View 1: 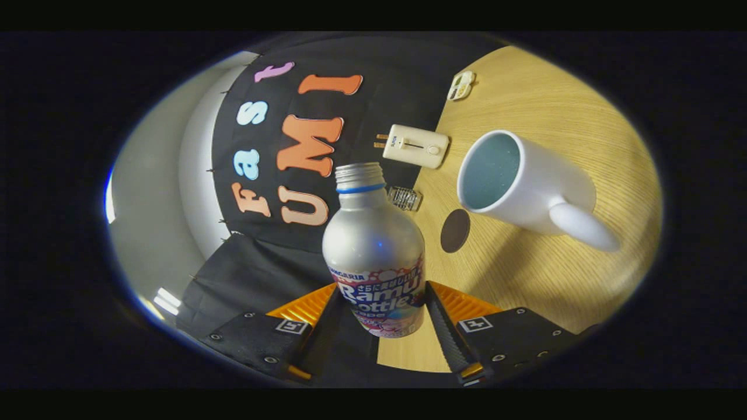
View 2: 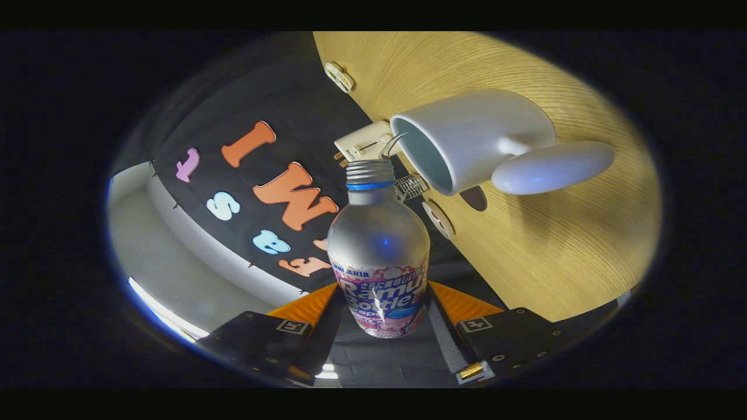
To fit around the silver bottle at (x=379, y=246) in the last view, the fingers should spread 0.060 m.
